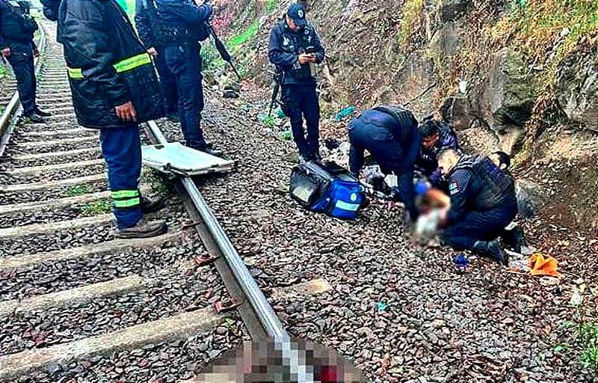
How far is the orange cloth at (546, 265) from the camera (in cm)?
419.5
